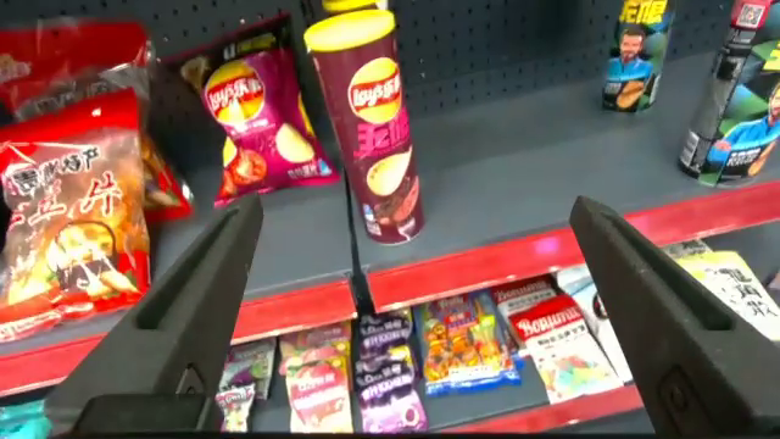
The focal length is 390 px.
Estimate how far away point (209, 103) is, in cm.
47.1
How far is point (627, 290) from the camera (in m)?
0.099
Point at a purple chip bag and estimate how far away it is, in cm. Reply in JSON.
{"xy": [255, 116], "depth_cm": 46.5}
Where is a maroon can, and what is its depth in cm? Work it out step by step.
Location: (371, 122)
Opposite edges: (335, 125), (408, 115)
Size in pixels = √((408 - 335)² + (125 - 115)²) = 74 px
True size ≈ 6.2 cm
Depth = focal length · true size / size in pixels = 390 · 6.2 / 74 = 32.7 cm
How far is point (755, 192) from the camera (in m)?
0.371
